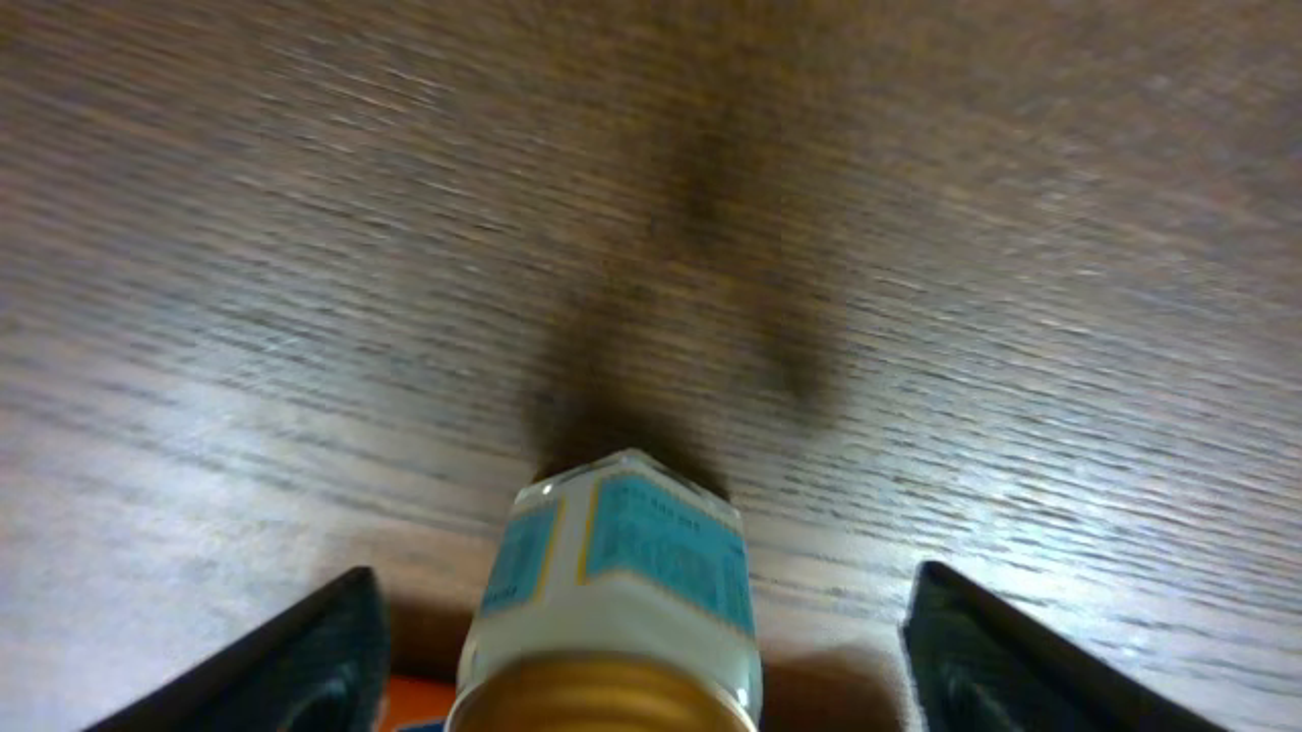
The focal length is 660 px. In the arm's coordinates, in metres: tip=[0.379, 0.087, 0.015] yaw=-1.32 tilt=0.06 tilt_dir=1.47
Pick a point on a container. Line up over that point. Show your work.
Container: at (613, 629)
Spot straight below the gripper: (658, 498)
Gap right in the picture ≈ -0.004 m
Gap up in the picture ≈ 0.009 m (measured parallel to the ground, though from here the point appears below the landing spot)
Picture right, in the arm's axes = (cos(yaw), sin(yaw)) = (cos(-1.32), sin(-1.32)) = (0.248, -0.969)
Picture up, in the arm's axes = (-sin(yaw), cos(yaw)) = (0.969, 0.248)
Move = gap right * picture right + gap up * picture up = -0.004 * (0.248, -0.969) + 0.009 * (0.969, 0.248) = (0.008, 0.006) m
Target = tip + move = (0.379, 0.087) + (0.008, 0.006) = (0.387, 0.093) m
Length of the move = sqrt(0.008^2 + 0.006^2) = 0.010 m
Lined up to begin with (within 0.02 m)? 0.010 < 0.02, so yes
